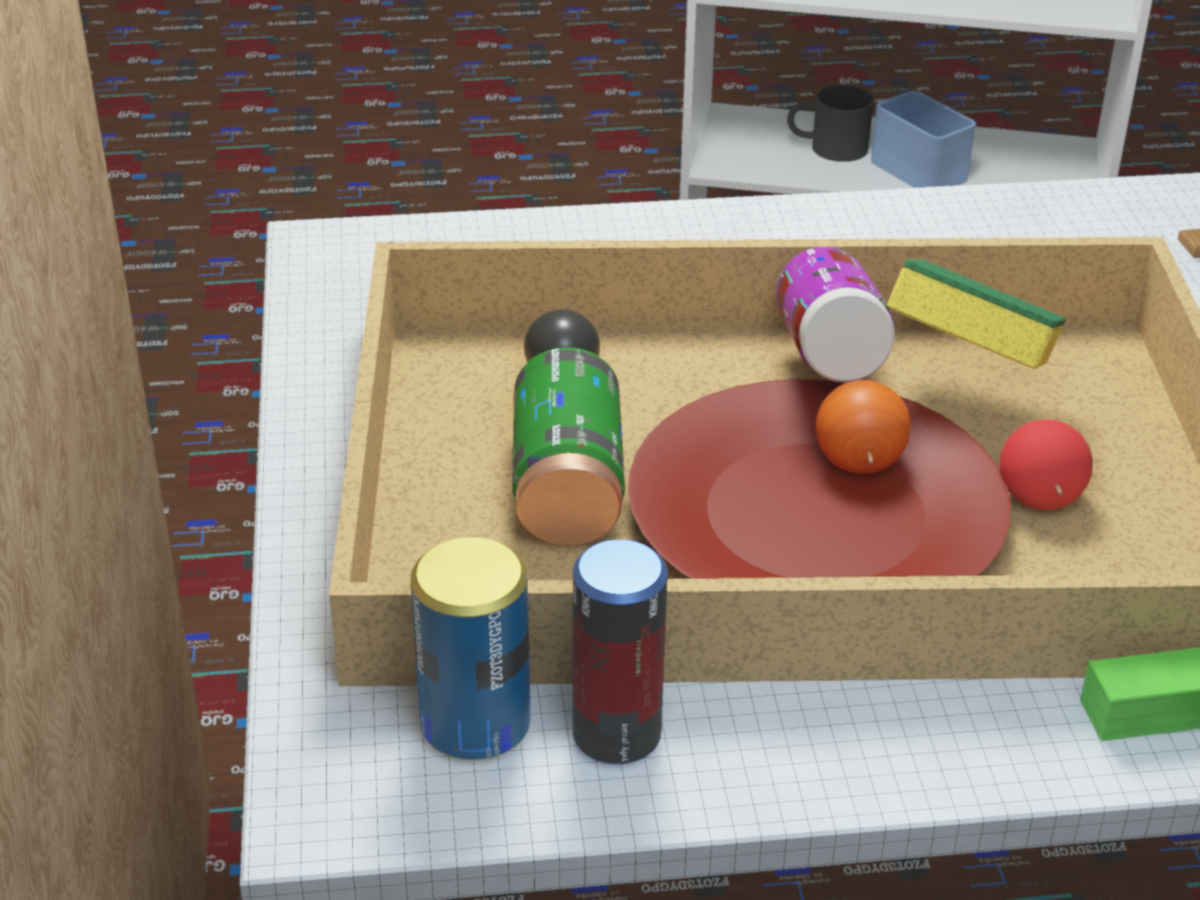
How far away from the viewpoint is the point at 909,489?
1.31m

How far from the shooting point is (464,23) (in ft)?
11.57

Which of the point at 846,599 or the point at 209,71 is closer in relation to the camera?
the point at 846,599

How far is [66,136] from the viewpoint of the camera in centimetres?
138.7

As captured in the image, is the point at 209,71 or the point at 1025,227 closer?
the point at 1025,227

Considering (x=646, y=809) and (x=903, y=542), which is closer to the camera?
(x=646, y=809)

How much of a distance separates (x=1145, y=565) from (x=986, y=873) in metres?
0.77

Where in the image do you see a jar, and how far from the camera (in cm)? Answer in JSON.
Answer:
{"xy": [835, 314], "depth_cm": 129.8}

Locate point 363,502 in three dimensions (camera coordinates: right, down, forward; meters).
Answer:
(-0.151, 0.034, 1.217)

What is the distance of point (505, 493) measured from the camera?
51.63 inches

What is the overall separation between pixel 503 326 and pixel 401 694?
1.313 feet

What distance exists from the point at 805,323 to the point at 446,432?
0.27 m

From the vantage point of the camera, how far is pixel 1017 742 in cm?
113.2

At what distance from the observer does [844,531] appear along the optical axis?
4.185ft

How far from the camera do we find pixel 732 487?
1.31m

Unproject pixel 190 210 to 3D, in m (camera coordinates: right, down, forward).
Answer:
(-0.641, -0.375, 2.978)

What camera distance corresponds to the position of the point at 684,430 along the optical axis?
1.34 meters

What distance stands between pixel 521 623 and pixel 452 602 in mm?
47
